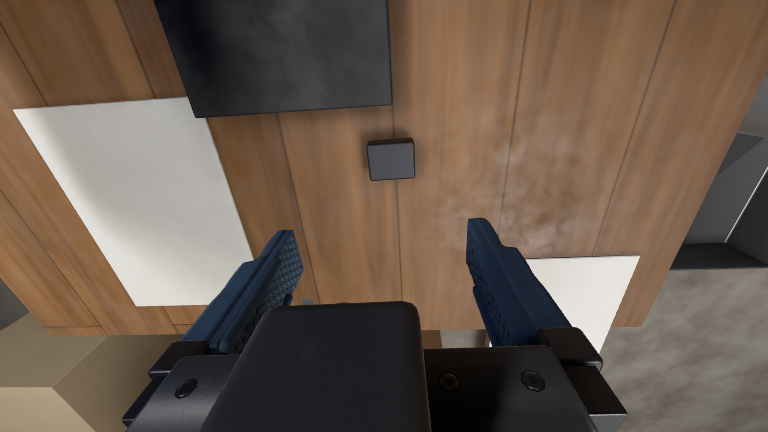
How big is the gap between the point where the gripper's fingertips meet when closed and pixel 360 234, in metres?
0.220

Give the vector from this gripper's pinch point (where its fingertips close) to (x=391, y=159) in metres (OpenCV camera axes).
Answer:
(0.010, -0.078, 0.145)

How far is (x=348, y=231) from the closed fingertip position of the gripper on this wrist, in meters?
0.221

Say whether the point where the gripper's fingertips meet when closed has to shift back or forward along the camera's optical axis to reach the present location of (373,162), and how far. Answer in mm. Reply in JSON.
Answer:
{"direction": "forward", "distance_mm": 147}

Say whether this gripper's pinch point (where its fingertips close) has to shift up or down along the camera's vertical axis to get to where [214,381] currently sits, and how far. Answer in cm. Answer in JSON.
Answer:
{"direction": "down", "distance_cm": 2.3}

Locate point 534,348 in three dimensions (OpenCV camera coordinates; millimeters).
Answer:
(36, 32, 66)

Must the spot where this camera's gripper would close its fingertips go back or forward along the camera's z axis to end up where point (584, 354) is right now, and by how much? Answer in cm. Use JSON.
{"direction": "back", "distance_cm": 8.5}

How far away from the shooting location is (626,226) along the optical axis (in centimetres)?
35.5

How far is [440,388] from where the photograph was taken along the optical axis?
0.060 meters

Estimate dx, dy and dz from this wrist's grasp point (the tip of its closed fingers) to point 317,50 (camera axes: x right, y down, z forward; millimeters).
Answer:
(-58, -165, 91)

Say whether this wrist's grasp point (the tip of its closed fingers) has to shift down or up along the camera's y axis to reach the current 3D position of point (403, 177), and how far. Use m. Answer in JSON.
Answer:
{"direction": "up", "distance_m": 0.060}

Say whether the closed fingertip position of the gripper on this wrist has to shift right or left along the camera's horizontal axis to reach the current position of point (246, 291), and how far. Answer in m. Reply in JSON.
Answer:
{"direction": "left", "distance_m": 0.053}

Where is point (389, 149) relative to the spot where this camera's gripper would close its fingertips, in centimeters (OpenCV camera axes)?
(0.8, -8.8, 14.0)

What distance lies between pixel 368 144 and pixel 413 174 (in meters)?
0.059

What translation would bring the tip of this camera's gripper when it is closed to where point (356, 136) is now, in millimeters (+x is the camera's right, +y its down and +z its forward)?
(-30, -107, 159)

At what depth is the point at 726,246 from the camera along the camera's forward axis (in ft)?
3.925

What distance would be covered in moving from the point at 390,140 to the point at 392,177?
0.133 feet

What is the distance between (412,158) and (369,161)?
4.7 cm

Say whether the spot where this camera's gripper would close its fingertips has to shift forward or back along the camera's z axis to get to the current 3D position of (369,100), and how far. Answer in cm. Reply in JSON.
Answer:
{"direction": "forward", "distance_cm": 10.8}

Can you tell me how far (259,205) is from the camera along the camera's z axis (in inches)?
14.20
